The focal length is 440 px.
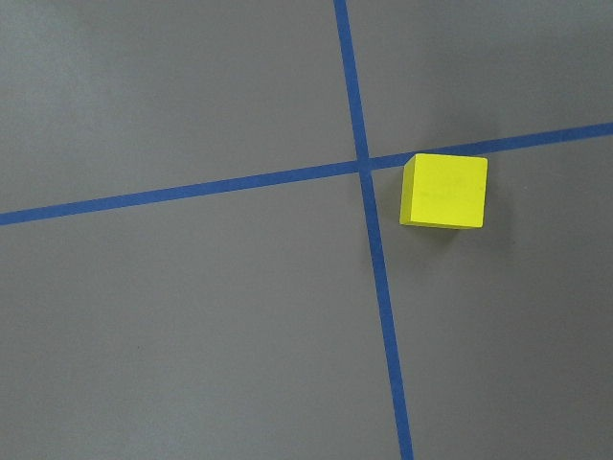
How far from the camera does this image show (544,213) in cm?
36.1

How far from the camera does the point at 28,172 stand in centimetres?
37.7

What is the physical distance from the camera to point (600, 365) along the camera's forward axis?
0.36m

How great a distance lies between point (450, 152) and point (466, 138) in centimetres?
1.8

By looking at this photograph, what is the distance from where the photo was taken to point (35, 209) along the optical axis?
376 millimetres

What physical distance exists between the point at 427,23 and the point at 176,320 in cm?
32.1

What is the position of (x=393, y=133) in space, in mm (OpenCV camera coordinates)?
(71, -80, 364)

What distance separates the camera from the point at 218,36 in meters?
0.37

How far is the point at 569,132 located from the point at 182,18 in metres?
0.33

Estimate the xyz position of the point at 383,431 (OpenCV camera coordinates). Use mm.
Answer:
(63, 164, 365)

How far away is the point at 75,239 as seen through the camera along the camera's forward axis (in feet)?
1.23

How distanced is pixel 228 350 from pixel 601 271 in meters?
0.31

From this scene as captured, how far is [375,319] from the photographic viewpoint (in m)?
0.36

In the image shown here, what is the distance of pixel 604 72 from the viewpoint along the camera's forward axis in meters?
0.36

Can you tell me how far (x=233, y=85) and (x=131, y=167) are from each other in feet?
0.36

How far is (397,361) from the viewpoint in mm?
365

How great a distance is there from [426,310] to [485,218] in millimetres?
90

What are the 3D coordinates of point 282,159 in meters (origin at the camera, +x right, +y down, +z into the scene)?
(-0.020, -0.060, 0.368)
